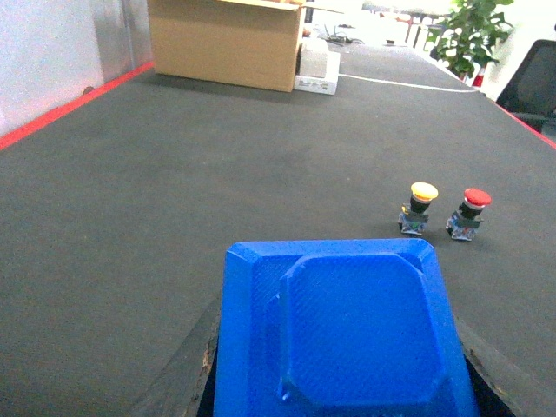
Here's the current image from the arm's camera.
> Checking: how far is the point at (x=35, y=82) from my camera right now?
A. 471 millimeters
B. 769 millimeters
B
> Measure how far the point at (x=35, y=82) and the point at (x=66, y=236) are from each other.
A. 507 millimeters
B. 332 millimeters
A
> camera to the point at (x=175, y=293) longer than camera to the point at (x=510, y=254)?
A. No
B. Yes
A
> Estimate the camera's range to the point at (x=103, y=221).
A. 507 millimeters
B. 231 millimeters
C. 106 millimeters
D. 48 millimeters
A
> How far apart are the point at (x=103, y=221) and the point at (x=175, y=293) in real space, point to point?
A. 182 millimeters
B. 109 millimeters
A
> Nearer to camera: the point at (x=66, y=236), or the point at (x=273, y=403)?
A. the point at (x=273, y=403)
B. the point at (x=66, y=236)
A
